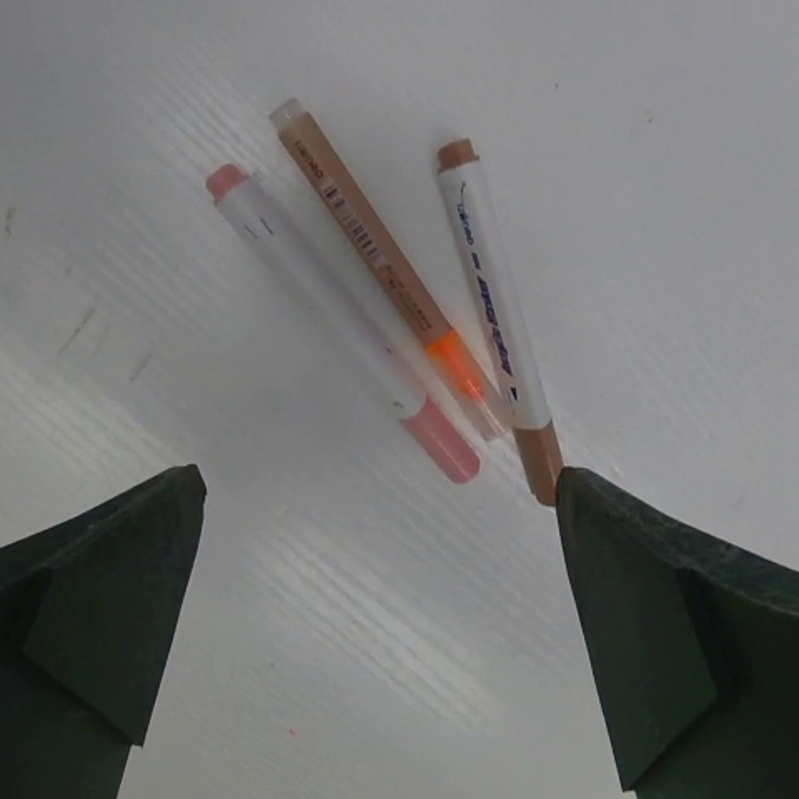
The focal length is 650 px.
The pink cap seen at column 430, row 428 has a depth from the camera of 211 mm.
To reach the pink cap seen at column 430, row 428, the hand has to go right.
